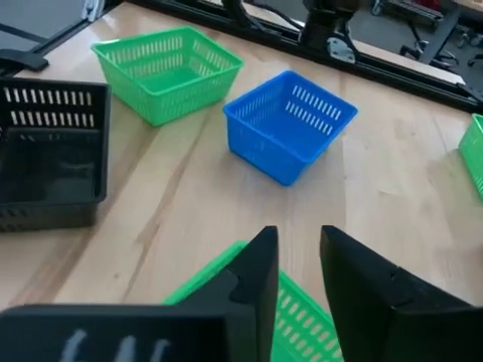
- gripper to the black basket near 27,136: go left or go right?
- left
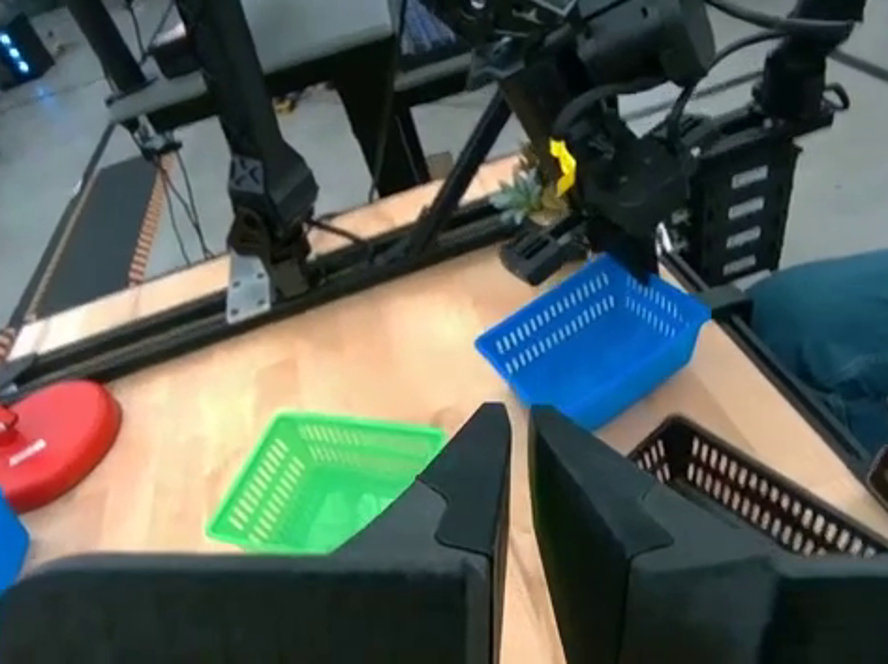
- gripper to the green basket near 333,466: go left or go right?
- left
